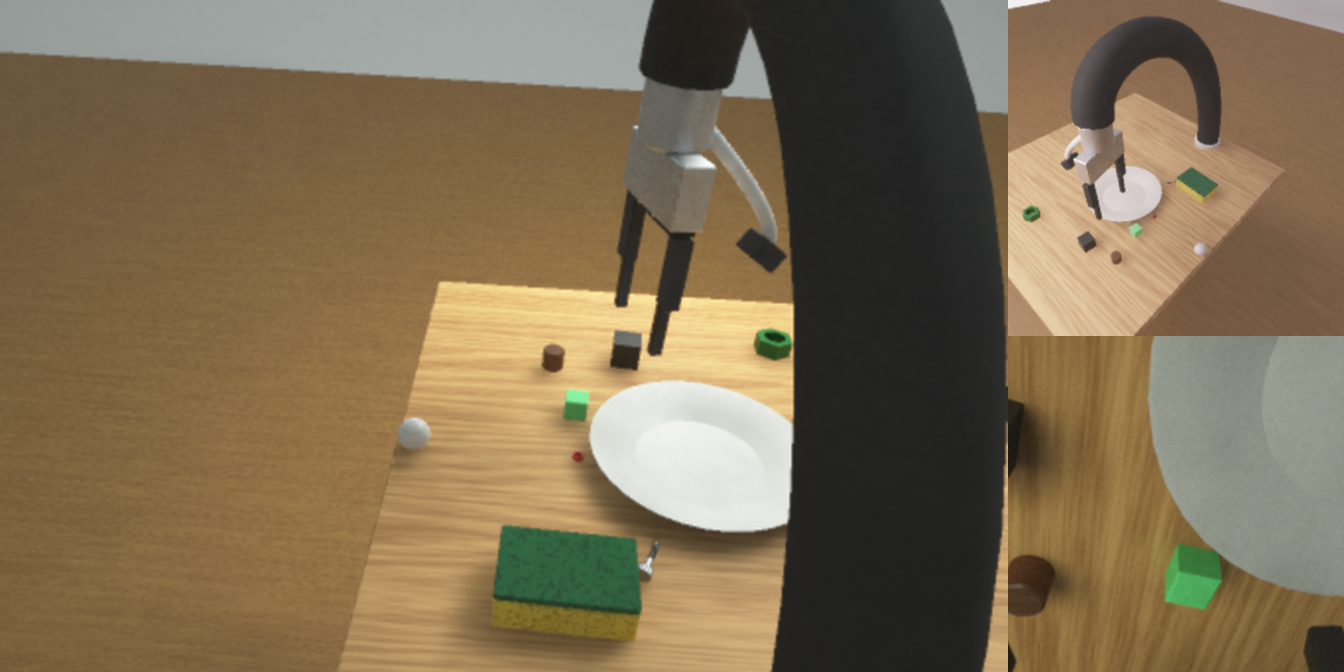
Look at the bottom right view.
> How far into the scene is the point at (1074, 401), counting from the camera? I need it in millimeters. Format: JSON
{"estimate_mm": 176}
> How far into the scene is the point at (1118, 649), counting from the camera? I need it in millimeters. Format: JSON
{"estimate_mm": 278}
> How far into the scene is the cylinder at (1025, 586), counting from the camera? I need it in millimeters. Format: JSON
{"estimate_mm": 209}
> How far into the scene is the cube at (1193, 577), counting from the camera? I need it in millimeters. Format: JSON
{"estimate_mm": 205}
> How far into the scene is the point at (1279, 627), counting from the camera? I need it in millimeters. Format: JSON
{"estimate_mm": 267}
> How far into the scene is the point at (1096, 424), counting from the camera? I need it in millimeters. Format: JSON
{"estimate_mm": 182}
